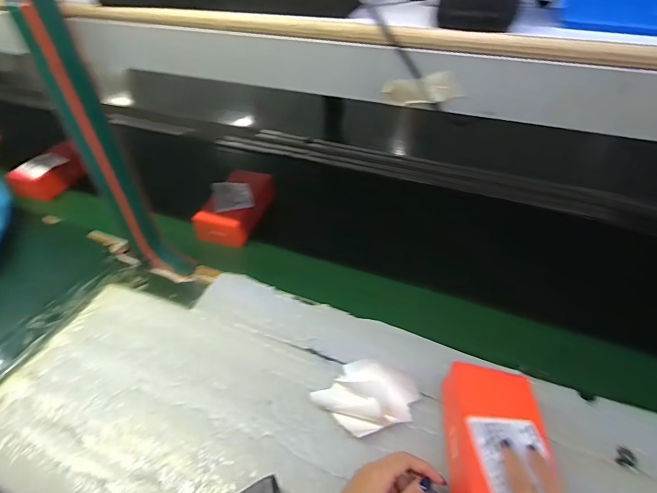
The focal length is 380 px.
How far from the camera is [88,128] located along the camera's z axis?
486 mm

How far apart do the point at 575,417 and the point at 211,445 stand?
47.6 centimetres

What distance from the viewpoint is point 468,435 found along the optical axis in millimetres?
411

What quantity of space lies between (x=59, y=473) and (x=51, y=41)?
51.0 centimetres

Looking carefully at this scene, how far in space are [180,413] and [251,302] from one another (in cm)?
19.2

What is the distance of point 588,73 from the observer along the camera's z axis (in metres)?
0.310

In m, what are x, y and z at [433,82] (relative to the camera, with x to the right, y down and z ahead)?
(0.091, -0.144, 0.335)

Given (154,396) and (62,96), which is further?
(154,396)

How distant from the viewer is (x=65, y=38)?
42.8 cm

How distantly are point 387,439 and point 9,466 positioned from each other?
46.8 centimetres

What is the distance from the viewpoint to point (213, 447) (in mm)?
463

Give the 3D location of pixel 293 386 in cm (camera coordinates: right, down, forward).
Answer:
(-5.0, 19.4, 51.8)

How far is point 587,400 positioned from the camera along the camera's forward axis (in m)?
0.535

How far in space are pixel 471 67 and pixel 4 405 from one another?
0.692 metres

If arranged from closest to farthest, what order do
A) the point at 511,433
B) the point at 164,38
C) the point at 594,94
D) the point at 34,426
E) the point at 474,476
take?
the point at 594,94
the point at 474,476
the point at 511,433
the point at 34,426
the point at 164,38

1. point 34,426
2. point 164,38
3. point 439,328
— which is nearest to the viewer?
point 34,426

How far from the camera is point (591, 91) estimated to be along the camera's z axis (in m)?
0.312

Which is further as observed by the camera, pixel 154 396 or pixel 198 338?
pixel 198 338

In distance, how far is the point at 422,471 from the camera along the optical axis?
404 mm

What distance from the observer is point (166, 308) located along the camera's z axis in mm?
608

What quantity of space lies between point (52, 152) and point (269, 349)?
30.68 inches

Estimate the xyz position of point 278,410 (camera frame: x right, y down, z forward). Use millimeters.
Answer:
(-69, 219, 500)

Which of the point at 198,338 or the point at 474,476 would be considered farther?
the point at 198,338
